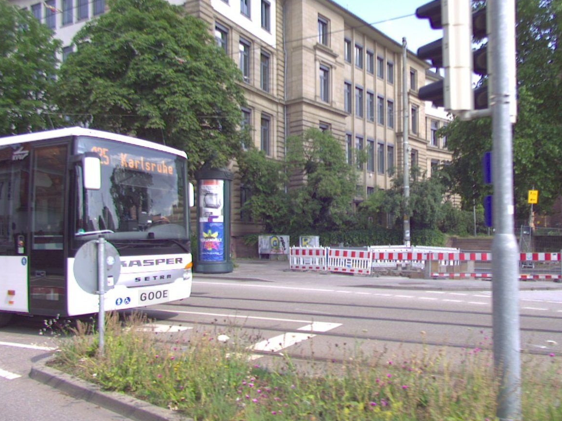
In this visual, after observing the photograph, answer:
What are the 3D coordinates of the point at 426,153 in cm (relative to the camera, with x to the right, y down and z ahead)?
(1649, -626, 5359)

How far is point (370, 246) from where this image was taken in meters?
22.5

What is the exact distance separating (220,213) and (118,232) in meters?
13.5

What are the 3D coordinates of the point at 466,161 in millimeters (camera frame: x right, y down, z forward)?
(12616, -3250, 31933)

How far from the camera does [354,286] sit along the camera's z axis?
15379mm

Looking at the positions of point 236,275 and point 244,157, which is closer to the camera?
point 236,275

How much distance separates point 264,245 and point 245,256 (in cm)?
198

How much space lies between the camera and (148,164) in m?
8.77

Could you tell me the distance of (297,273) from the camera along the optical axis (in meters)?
20.9

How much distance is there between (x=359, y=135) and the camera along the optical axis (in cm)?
4235

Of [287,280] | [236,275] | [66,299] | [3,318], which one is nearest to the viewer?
[66,299]

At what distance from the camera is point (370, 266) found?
22.5 m

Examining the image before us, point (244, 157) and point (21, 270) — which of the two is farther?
point (244, 157)

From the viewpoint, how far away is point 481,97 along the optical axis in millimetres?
3031

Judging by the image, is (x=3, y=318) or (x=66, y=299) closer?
(x=66, y=299)

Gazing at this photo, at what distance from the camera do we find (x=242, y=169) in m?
31.1

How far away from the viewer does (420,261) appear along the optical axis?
70.3ft

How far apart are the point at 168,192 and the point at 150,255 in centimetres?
196

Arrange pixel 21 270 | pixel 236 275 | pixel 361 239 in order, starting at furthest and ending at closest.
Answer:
pixel 361 239 > pixel 236 275 > pixel 21 270

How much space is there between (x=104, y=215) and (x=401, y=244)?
18.7 metres

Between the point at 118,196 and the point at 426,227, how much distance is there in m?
19.9

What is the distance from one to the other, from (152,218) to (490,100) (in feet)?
22.8

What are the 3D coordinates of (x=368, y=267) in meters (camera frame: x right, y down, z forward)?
(4.13, 2.62, 22.51)
